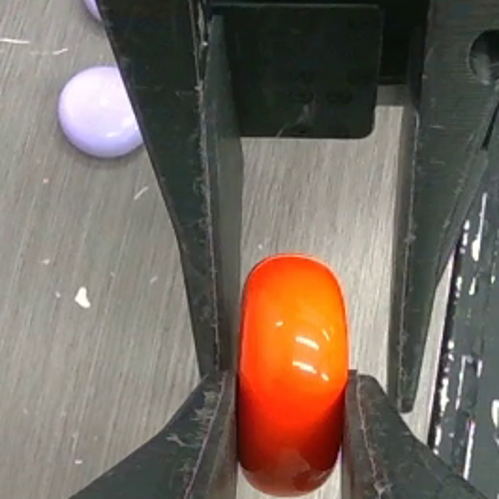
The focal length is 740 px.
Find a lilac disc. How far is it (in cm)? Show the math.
Position in the image: (98, 122)
Opposite edges: (80, 71), (110, 156)
Size in pixels = √((110 - 80)² + (156 - 71)²) = 90 px
True size ≈ 4.8 cm
Distance from the camera = focal length · true size / size in pixels = 740 · 4.8 / 90 = 39.5 cm
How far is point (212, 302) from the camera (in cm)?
15.6
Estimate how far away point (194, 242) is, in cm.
15.1
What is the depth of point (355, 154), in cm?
41.9
